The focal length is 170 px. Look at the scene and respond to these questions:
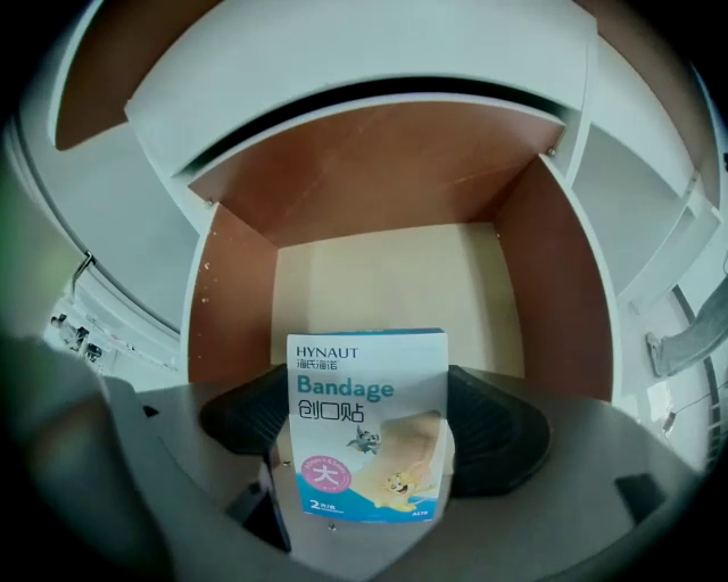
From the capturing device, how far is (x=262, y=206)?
0.445 feet

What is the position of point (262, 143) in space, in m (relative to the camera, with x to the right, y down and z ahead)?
(-0.061, -0.089, 0.079)

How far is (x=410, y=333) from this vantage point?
0.077 metres

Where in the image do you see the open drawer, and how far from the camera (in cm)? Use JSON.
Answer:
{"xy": [398, 283], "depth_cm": 15.8}

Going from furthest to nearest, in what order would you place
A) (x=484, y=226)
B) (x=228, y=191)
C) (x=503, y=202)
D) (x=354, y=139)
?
(x=484, y=226) → (x=503, y=202) → (x=228, y=191) → (x=354, y=139)

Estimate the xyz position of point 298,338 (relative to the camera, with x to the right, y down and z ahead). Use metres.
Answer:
(-0.031, 0.024, 0.082)

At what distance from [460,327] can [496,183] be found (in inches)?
5.26

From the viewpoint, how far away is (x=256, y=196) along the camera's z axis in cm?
12.3

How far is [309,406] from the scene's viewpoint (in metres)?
0.071

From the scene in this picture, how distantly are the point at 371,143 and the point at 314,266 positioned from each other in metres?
0.126

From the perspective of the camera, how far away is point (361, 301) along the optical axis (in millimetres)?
160

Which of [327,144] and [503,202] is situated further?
[503,202]

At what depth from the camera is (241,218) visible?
145 millimetres

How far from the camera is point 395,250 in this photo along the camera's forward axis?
0.168m

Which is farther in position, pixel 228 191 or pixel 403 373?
pixel 228 191

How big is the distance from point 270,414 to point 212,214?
6.35 inches

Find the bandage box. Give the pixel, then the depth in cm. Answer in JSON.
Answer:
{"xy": [369, 393], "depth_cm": 7.0}

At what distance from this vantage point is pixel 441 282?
0.150 meters

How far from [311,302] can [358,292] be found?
0.050 m
